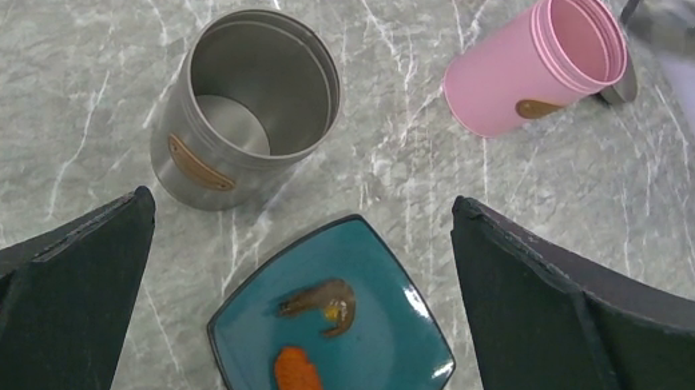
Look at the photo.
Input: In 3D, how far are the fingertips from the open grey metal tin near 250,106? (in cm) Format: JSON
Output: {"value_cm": 32.5}
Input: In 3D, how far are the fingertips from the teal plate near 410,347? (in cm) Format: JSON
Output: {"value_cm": 36.9}
